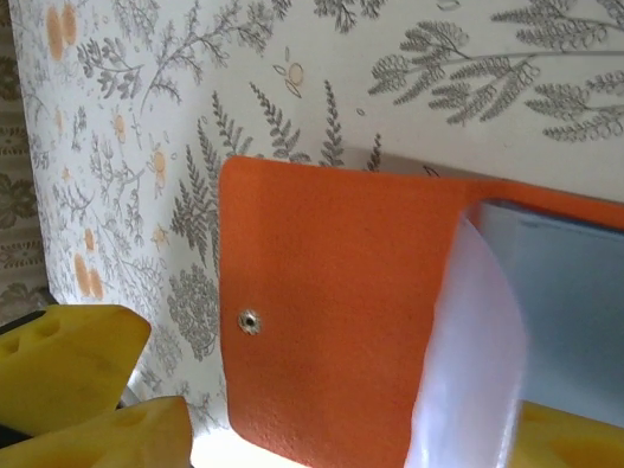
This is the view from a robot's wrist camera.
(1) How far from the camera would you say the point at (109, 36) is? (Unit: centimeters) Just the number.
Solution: 28.3
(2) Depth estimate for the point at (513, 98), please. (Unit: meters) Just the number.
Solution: 0.109
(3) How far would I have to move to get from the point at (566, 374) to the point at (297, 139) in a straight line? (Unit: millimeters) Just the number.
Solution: 114
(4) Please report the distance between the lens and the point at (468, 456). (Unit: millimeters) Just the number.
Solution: 92
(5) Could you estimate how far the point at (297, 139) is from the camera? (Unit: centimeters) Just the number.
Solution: 16.9
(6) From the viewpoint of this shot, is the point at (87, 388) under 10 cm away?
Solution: no
